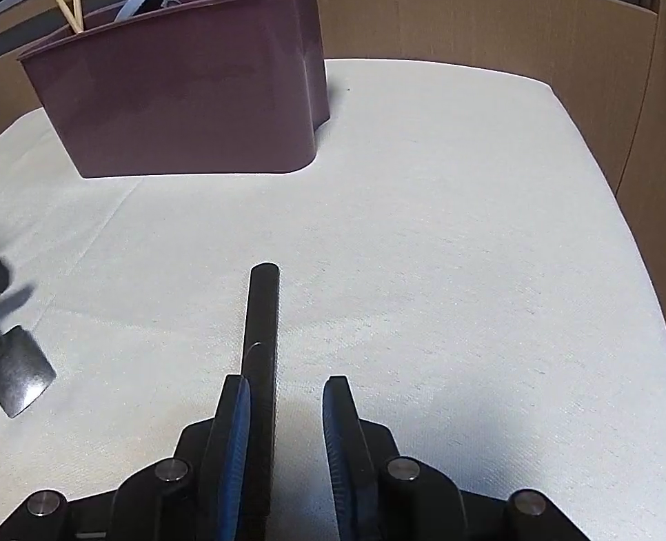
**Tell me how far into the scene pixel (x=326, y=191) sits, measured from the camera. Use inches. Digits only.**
8.7

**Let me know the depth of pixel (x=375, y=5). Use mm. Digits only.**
305

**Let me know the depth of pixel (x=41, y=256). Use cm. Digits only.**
20.8

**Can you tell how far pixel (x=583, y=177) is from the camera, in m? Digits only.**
0.216

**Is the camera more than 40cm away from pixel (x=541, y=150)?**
no

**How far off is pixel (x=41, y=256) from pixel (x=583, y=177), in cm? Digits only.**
32.5

